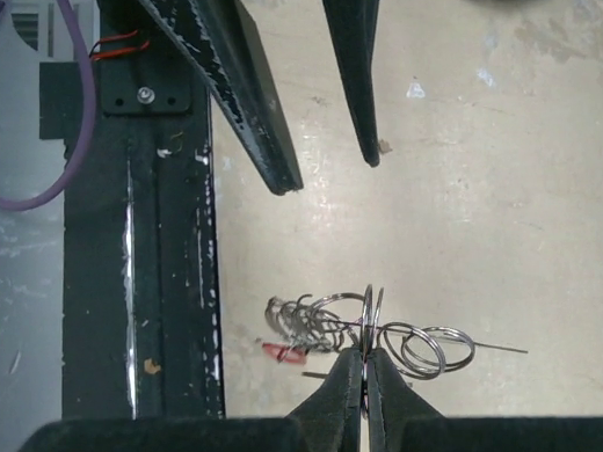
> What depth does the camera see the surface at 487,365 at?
around 0.397 metres
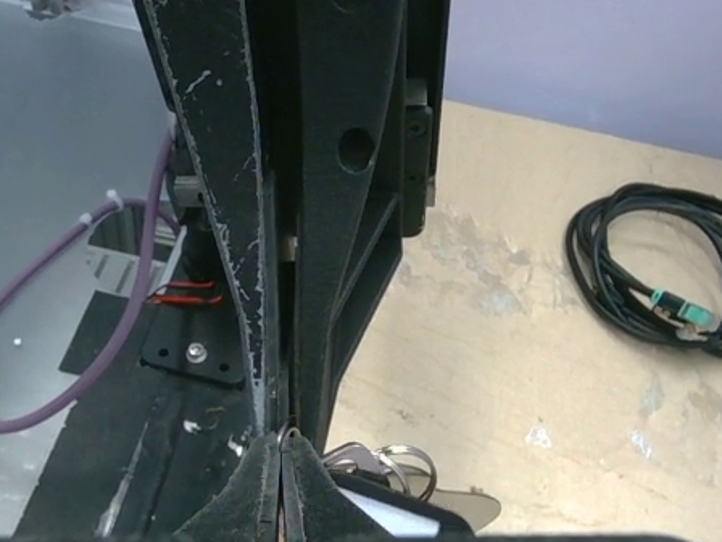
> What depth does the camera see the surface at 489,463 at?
around 0.445 metres
